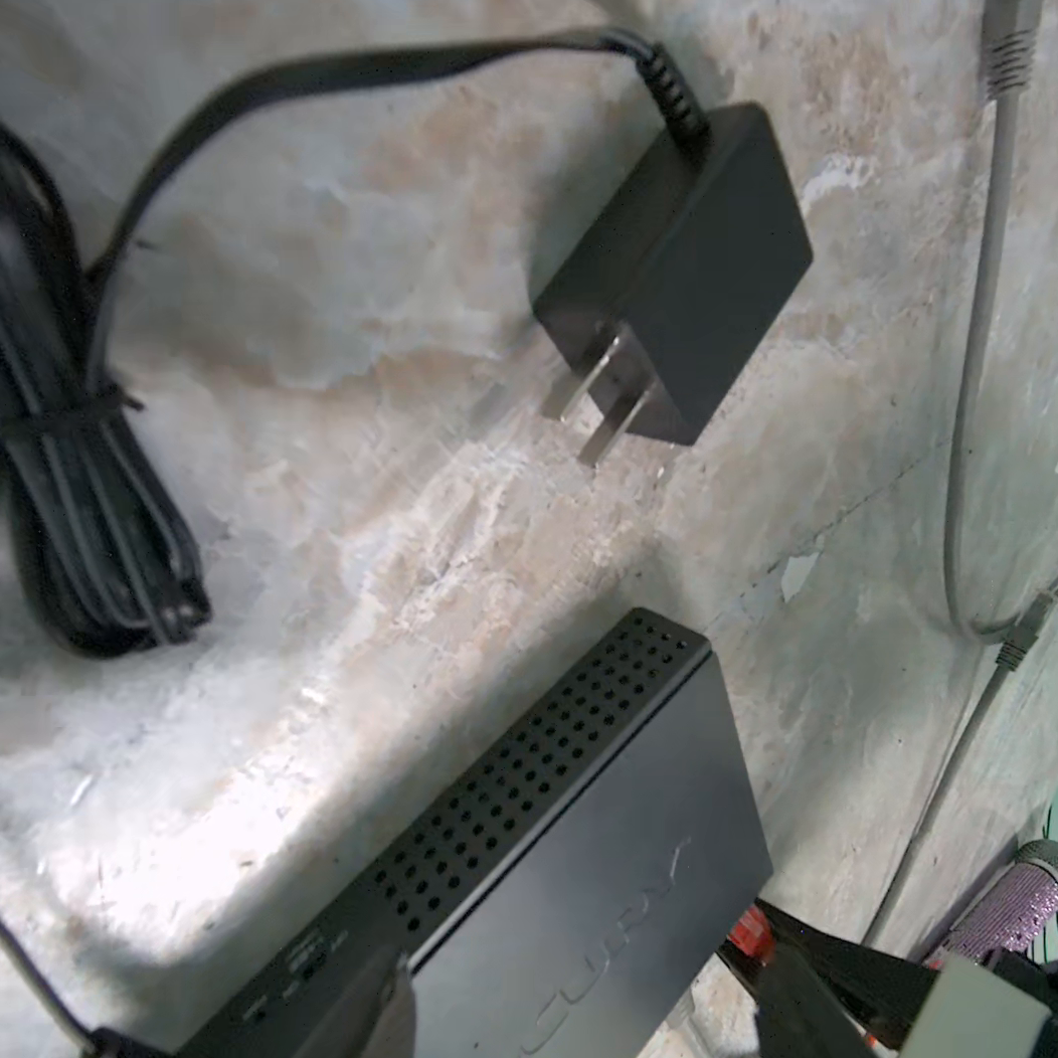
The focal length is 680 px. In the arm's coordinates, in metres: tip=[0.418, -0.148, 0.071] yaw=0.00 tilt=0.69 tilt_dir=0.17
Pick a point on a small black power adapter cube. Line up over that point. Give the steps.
Small black power adapter cube: pixel (663, 300)
Where the gripper would land: (380, 764)
Gap right in the picture: about 0.050 m
Gap up in the picture: about 0.084 m
Picture right, in the arm's axes = (cos(yaw), sin(yaw)) = (cos(0.00), sin(0.00)) = (1.000, 0.000)
Picture up, in the arm's axes = (-sin(yaw), cos(yaw)) = (0.000, 1.000)
Move = gap right * picture right + gap up * picture up = 0.050 * (1.000, 0.000) + 0.084 * (0.000, 1.000) = (0.050, 0.084) m
Target = tip + move = (0.418, -0.148) + (0.050, 0.084) = (0.468, -0.064) m
Distance to move = sqrt(0.050^2 + 0.084^2) = 0.098 m
Already lined up (within 0.02 m)? 0.098 >= 0.02, so no
